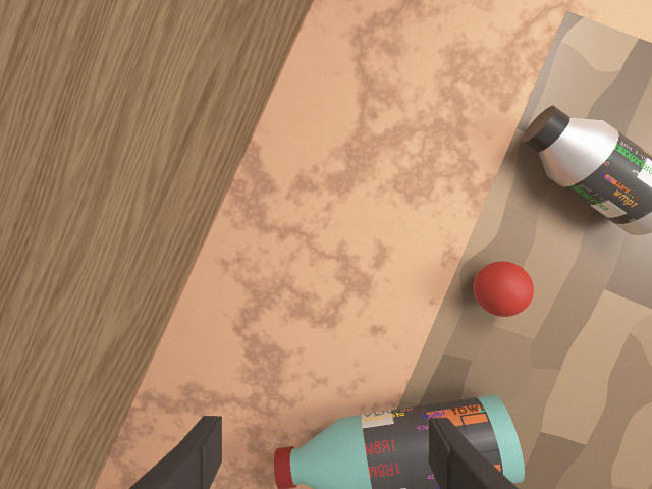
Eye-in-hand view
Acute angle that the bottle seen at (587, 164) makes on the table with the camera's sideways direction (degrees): 34 degrees
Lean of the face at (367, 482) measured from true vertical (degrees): 86 degrees
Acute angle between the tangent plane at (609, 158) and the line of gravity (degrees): 87 degrees
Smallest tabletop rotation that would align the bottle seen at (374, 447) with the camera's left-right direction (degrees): 10 degrees
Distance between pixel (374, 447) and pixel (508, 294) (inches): 6 inches
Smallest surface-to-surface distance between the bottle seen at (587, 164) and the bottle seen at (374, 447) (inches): 6 inches
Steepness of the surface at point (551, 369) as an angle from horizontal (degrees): 0 degrees
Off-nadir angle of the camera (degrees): 8 degrees
